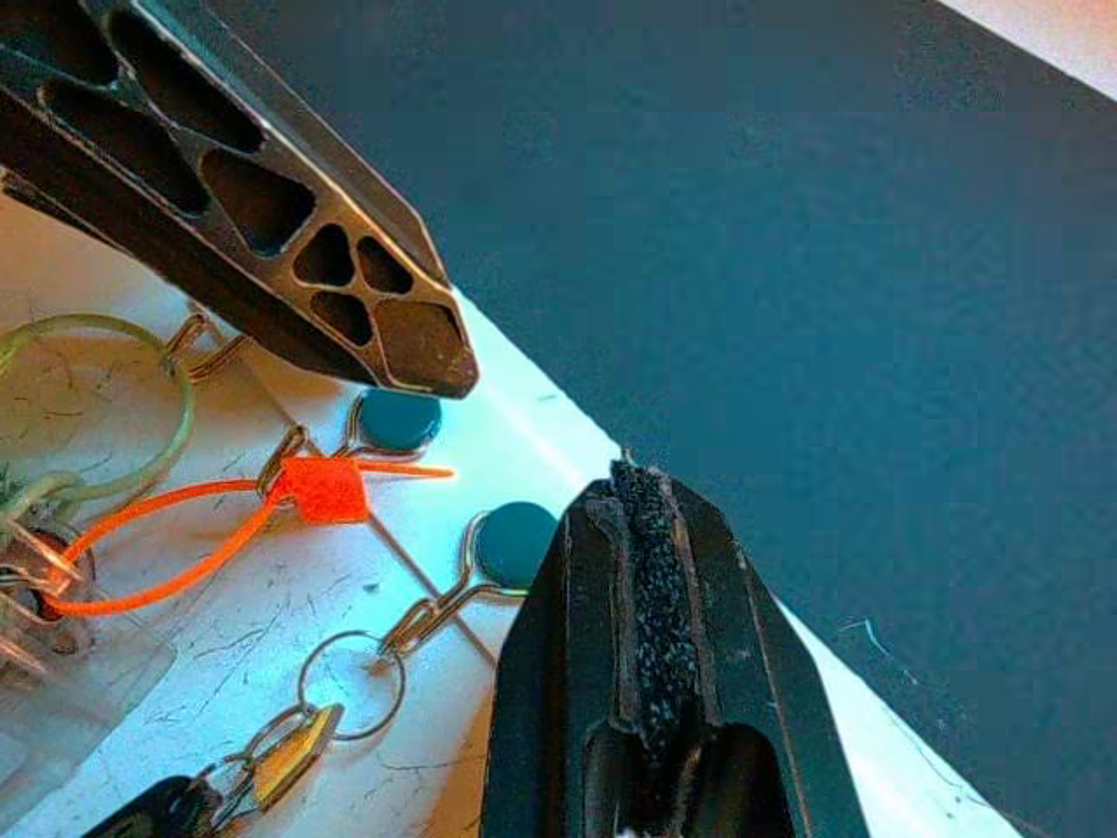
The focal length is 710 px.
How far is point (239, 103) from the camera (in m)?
0.08
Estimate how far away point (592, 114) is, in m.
0.26
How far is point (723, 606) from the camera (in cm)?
7.7
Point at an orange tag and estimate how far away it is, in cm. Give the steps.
Location: (323, 484)
Edge pixels: (274, 490), (363, 490)
Size in pixels = 363 - 274 = 89 px
Real size: about 2.0 cm
Distance = focal length * real size / size in pixels = 710 * 2.0 / 89 = 16.0 cm
